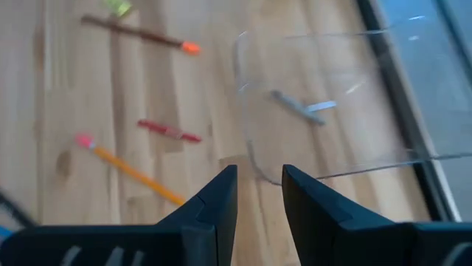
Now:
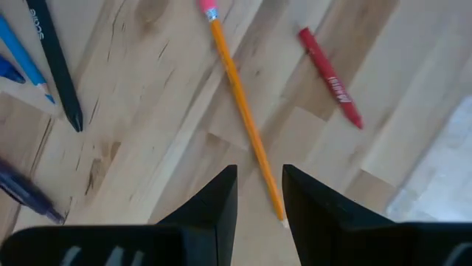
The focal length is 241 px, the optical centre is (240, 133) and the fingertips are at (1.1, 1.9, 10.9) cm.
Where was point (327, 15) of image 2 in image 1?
[147, 107]
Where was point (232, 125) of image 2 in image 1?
[136, 186]
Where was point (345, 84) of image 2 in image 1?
[177, 128]
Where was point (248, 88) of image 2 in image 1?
[133, 163]
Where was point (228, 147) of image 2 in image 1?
[142, 199]
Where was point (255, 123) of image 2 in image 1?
[147, 177]
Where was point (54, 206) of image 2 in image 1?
out of view
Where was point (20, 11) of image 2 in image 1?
out of view
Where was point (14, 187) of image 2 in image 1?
out of view
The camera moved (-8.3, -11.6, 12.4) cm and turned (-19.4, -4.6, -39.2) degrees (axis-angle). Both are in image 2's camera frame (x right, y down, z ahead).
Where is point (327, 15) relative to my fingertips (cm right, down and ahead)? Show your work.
Match in image 1: (147, 107)
Lens distortion: small
Without the rotation = (147, 107) rotated by (19.4, 4.6, 39.2) degrees = (226, -30)
Parallax in x = 226 - 327 = -101 px
Pixels from centre = 226 - 240 = -14 px
Depth = (focal length · move right - pixels from centre · move ahead) / parallax = (241 · (-8.3) - (-14) · 12.4) / (-101) = (-2000.3 - (-173.6)) / (-101) = -1826.7 / (-101) = 18.1 cm
Right of the camera = (x - centre x) · depth / focal length = (327 - 240) · 18.1 / 241 = 6.5 cm
Down from the camera = (y - centre y) · depth / focal length = (15 - 133) · 18.1 / 241 = -8.9 cm
Offset = (right, down, depth) - fingertips = (6.5, -8.9, 18.1) - (1.1, 1.9, 10.9) = (5.4, -10.8, 7.2) cm
If I closed now, would that point be between the fingertips? no
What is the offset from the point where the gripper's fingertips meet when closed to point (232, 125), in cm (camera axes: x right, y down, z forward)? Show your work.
Match in image 1: (136, 186)
Lens distortion: small
Without the rotation = (136, 186) rotated by (19.4, 4.6, 39.2) degrees = (171, 38)
Parallax in y = 38 - 125 = -87 px
Pixels from centre = 38 - 133 = -95 px
Depth = (focal length · move down - pixels from centre · move ahead) / parallax = (241 · (-11.6) - (-95) · 12.4) / (-87) = (-2795.6 - (-1178)) / (-87) = -1617.6 / (-87) = 18.6 cm
Right of the camera = (x - centre x) · depth / focal length = (232 - 240) · 18.6 / 241 = -0.6 cm
Down from the camera = (y - centre y) · depth / focal length = (125 - 133) · 18.6 / 241 = -0.6 cm
Offset = (right, down, depth) - fingertips = (-0.6, -0.6, 18.6) - (1.1, 1.9, 10.9) = (-1.7, -2.5, 7.7) cm
If I closed now, would that point be between the fingertips? no
